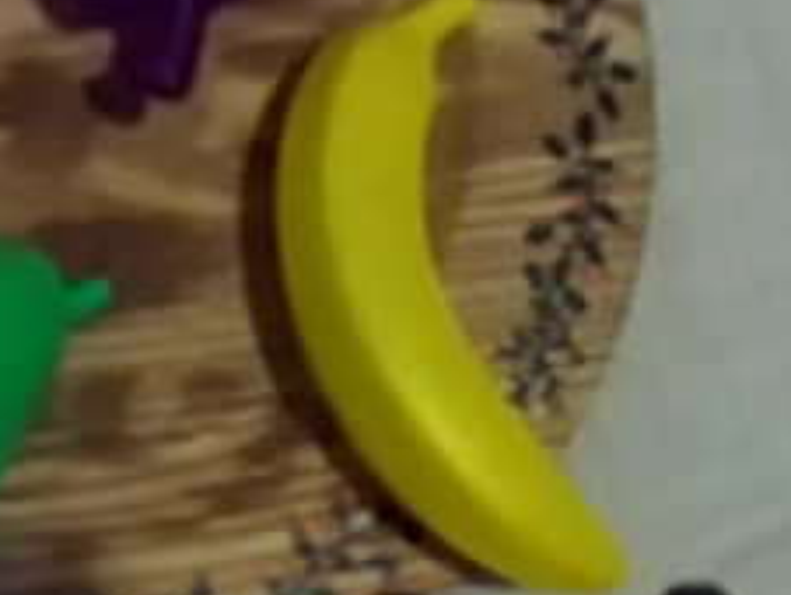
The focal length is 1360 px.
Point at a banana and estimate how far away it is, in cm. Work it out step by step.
Pixel: (400, 299)
Edge pixels: (353, 28), (492, 574)
Apparent span = √((492 - 353)² + (574 - 28)²) = 563 px
True span ≈ 13.8 cm
Distance = focal length · true span / apparent span = 1360 · 13.8 / 563 = 33.3 cm
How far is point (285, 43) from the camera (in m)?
0.337
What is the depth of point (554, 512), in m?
0.316
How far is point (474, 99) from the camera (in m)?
0.356
